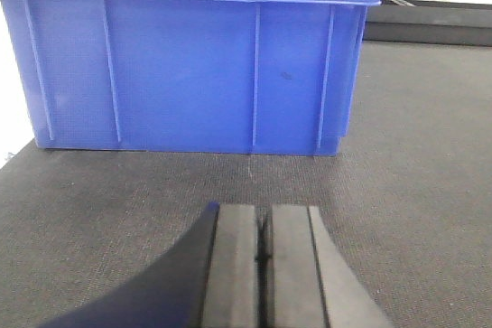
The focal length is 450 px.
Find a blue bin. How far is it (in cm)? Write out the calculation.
Position in the image: (182, 69)
Edge pixels: (13, 47), (358, 56)
Apparent span = √((358 - 13)² + (56 - 47)²) = 345 px
Physical span ≈ 32.2 cm
Depth = focal length · physical span / apparent span = 450 · 32.2 / 345 = 42.0 cm
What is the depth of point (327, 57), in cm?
41.8
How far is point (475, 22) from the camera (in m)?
0.979
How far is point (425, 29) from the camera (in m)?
0.987
